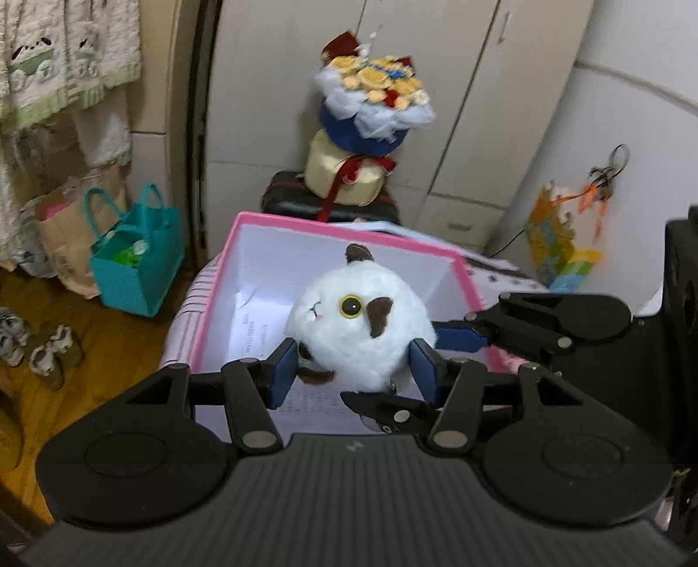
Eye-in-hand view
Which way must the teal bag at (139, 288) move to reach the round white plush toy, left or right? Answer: right
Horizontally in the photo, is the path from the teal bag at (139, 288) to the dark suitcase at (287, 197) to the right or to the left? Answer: right
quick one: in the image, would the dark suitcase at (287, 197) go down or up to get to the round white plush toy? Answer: down
